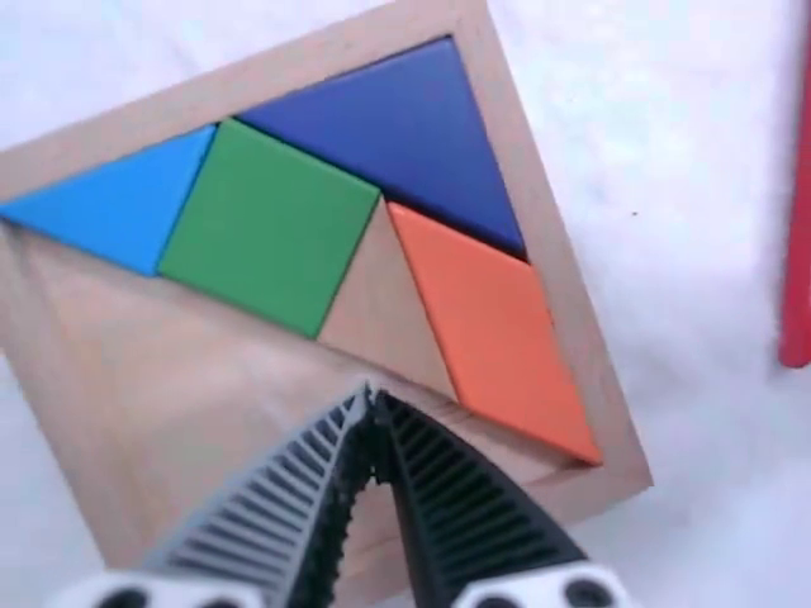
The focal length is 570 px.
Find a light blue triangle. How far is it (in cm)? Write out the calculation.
Position in the image: (121, 204)
Edges: (105, 165), (146, 274)
Apparent size = √((146 - 105)² + (274 - 165)²) = 116 px
Physical size ≈ 2.4 cm
Distance = focal length · physical size / apparent size = 570 · 2.4 / 116 = 11.8 cm
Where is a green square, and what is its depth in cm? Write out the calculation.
Position in the image: (268, 222)
Edges: (190, 193), (347, 264)
Apparent size = √((347 - 190)² + (264 - 193)²) = 172 px
Physical size ≈ 3.5 cm
Distance = focal length · physical size / apparent size = 570 · 3.5 / 172 = 11.6 cm
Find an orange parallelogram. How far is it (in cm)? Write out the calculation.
Position in the image: (488, 329)
Edges: (441, 352), (549, 312)
Apparent size = √((549 - 441)² + (352 - 312)²) = 115 px
Physical size ≈ 2.6 cm
Distance = focal length · physical size / apparent size = 570 · 2.6 / 115 = 12.9 cm
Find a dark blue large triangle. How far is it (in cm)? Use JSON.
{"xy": [406, 127], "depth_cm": 12.3}
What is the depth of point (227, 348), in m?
0.128
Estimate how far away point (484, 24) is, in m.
0.127
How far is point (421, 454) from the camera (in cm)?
10.2
